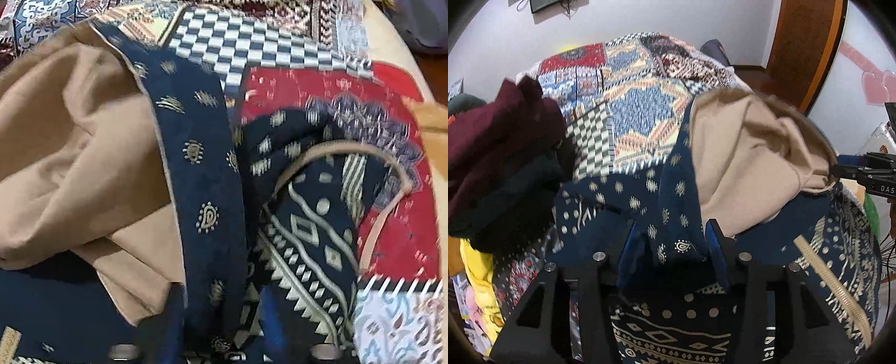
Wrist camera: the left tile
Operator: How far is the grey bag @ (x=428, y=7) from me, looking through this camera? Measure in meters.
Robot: It's roughly 0.936m from the lens.
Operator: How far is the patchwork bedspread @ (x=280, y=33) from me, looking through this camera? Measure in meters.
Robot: It's roughly 0.336m from the lens.
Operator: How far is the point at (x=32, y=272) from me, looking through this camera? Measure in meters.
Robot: It's roughly 0.163m from the lens.
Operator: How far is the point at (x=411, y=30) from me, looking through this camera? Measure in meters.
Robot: It's roughly 1.002m from the lens.
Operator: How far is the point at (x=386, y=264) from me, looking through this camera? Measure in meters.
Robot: It's roughly 0.178m from the lens.
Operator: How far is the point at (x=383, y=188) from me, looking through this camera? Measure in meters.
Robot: It's roughly 0.201m from the lens.
